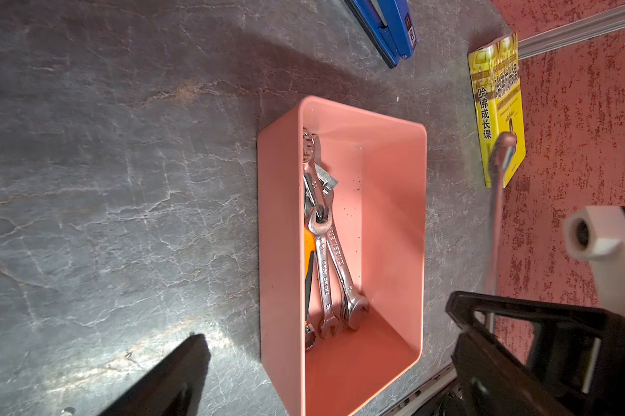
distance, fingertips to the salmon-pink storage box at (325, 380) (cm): 18.6
